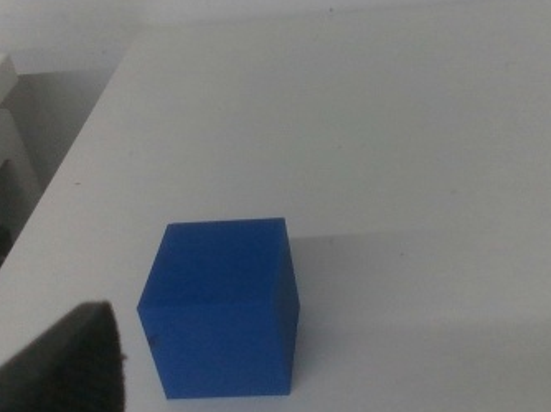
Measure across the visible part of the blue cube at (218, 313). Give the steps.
True span ≈ 6.5 cm
Endpoints: (214, 221), (222, 395)
Span in pixels = √((222 − 214)² + (395 − 221)²) = 174 px
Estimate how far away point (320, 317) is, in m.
0.316
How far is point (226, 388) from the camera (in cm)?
27.8
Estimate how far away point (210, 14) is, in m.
0.608
